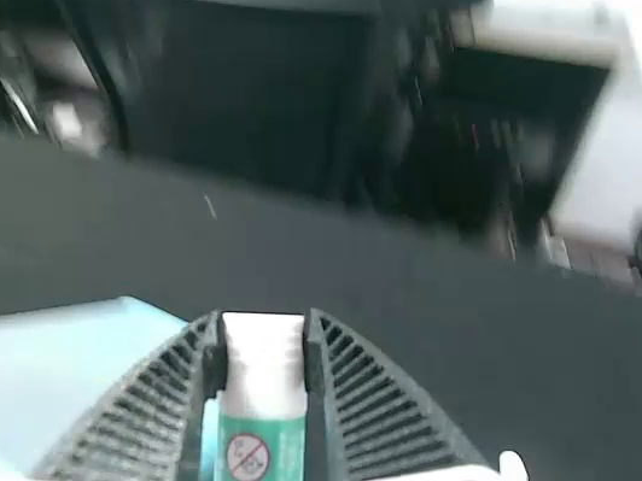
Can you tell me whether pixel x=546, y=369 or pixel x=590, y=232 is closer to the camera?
Of pixel x=546, y=369 and pixel x=590, y=232, the lower depth value goes to pixel x=546, y=369.

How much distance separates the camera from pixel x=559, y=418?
The depth of pixel x=559, y=418 is 0.339 m.

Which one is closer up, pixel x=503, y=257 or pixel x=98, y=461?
From the camera's viewpoint, the closer of pixel x=503, y=257 and pixel x=98, y=461 is pixel x=98, y=461.

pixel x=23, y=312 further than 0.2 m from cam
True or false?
true

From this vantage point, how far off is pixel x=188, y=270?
Looking through the camera, pixel x=188, y=270 is about 0.420 m away.

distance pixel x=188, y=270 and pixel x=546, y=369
Between pixel x=188, y=270 and pixel x=546, y=369, the distance is 0.263 m.

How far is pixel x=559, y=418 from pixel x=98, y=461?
The distance separating pixel x=559, y=418 and pixel x=98, y=461 is roughly 0.321 m.

